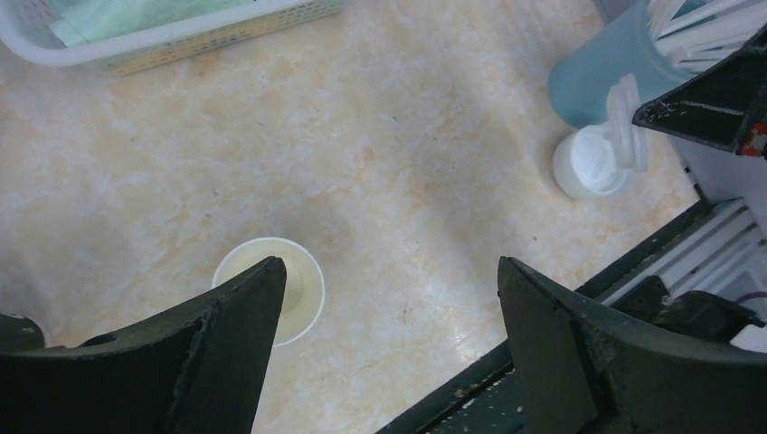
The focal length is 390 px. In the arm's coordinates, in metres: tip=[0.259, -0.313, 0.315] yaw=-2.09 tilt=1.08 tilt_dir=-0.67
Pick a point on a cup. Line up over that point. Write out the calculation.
Cup: at (302, 302)
Spot straight below the gripper: (318, 283)
Error right in the image ≈ -0.022 m
Error up in the image ≈ -0.017 m
Image right, in the arm's axes = (cos(yaw), sin(yaw)) = (cos(-2.09), sin(-2.09)) = (-0.496, -0.868)
Image up, in the arm's axes = (-sin(yaw), cos(yaw)) = (0.868, -0.496)
Move = error right × image right + error up × image up = -0.022 × (-0.496, -0.868) + (-0.017) × (0.868, -0.496) = (-0.004, 0.028) m
New position = tip + move = (0.259, -0.313) + (-0.004, 0.028) = (0.255, -0.285) m
Distance to move = √((-0.004)² + 0.028²) = 0.028 m
Already lined up (within 0.02 m)? 0.028 ≥ 0.02, so no
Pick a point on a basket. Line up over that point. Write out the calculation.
Basket: at (139, 50)
Spot straight below the gripper: (318, 283)
Error right in the image ≈ -0.166 m
Error up in the image ≈ 0.191 m
Image right, in the arm's axes = (cos(yaw), sin(yaw)) = (cos(-2.09), sin(-2.09)) = (-0.496, -0.868)
Image up, in the arm's axes = (-sin(yaw), cos(yaw)) = (0.868, -0.496)
Move = error right × image right + error up × image up = -0.166 × (-0.496, -0.868) + 0.191 × (0.868, -0.496) = (0.248, 0.049) m
New position = tip + move = (0.259, -0.313) + (0.248, 0.049) = (0.507, -0.264) m
Distance to move = √(0.248² + 0.049²) = 0.253 m
Already lined up (within 0.02 m)? 0.253 ≥ 0.02, so no
